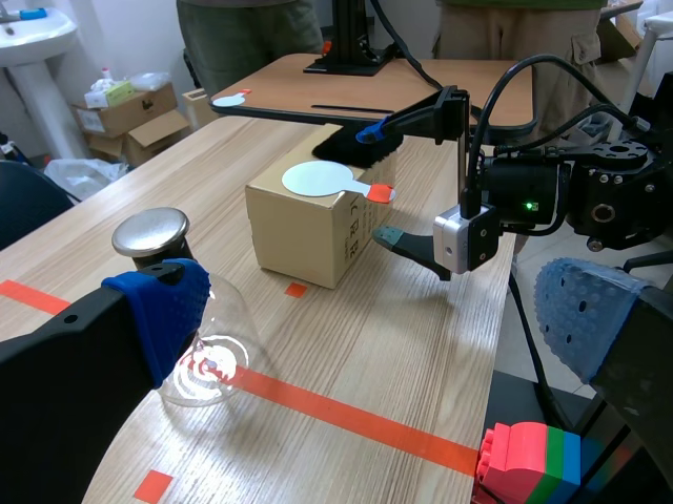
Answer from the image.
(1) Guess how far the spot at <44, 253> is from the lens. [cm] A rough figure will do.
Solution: Around 50 centimeters.
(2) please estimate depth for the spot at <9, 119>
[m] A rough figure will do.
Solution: Around 2.10 meters.
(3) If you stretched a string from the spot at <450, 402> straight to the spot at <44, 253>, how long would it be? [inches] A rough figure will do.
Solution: Around 19 inches.
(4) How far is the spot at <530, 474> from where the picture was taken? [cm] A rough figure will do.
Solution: Around 25 centimeters.
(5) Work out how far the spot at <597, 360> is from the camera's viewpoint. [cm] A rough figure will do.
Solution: Around 9 centimeters.
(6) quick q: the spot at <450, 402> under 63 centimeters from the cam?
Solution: Yes.
